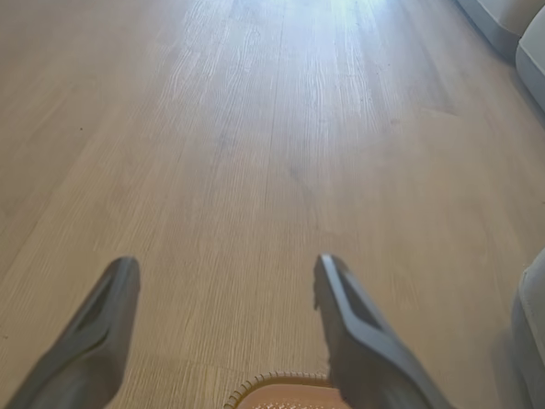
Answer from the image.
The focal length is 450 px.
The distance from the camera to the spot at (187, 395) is 56 cm.
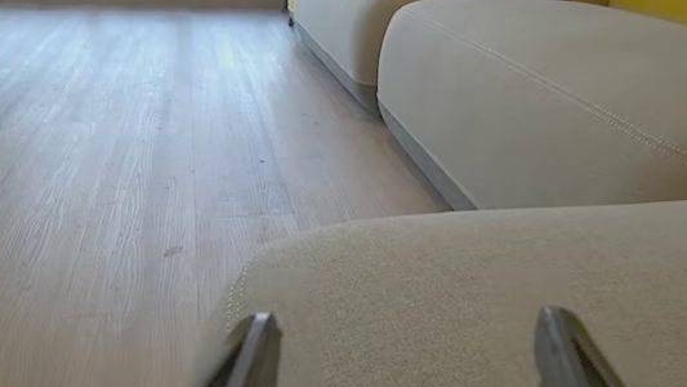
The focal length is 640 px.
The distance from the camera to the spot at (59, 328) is 88 cm.
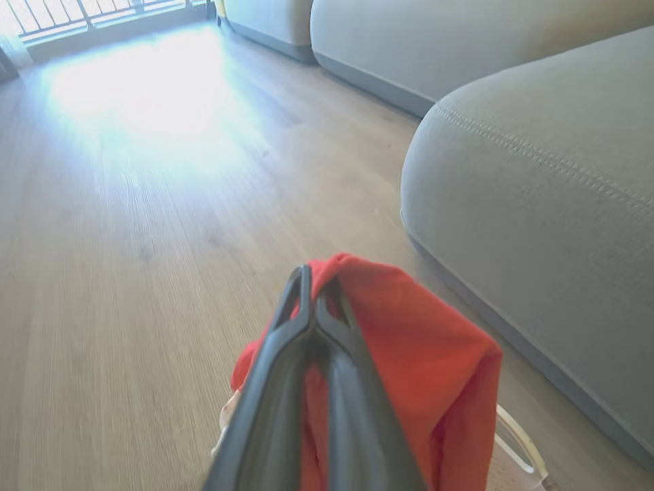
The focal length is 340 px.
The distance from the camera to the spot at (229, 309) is 67 cm.
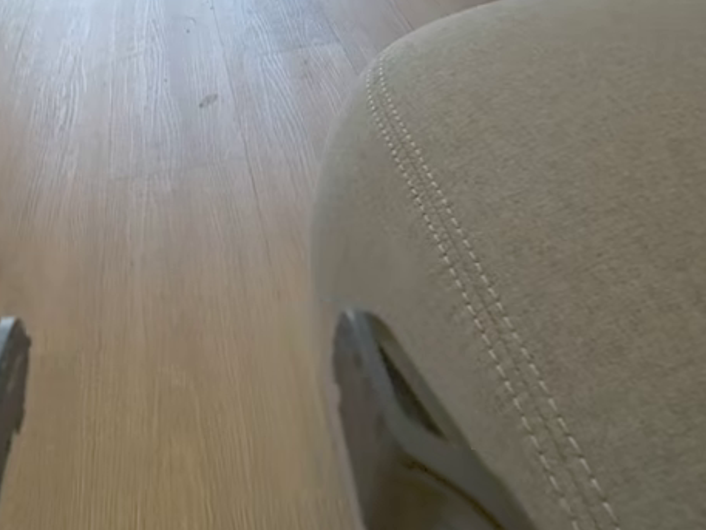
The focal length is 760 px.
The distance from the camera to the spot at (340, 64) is 113 cm.
